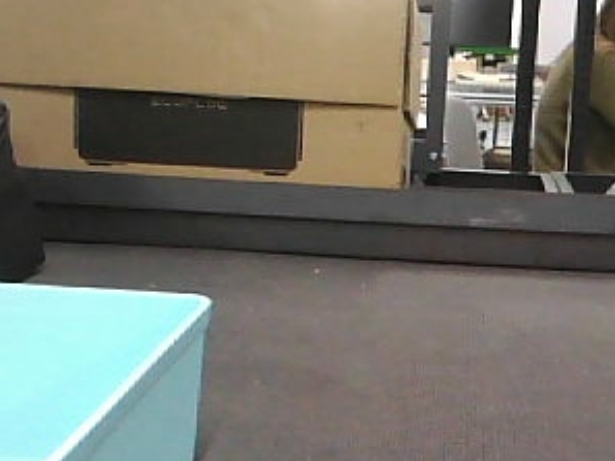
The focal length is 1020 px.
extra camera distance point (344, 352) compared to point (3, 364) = 22.2 cm
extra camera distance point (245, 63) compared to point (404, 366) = 36.1 cm
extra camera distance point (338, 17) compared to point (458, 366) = 34.0 cm
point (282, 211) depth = 111.9 cm
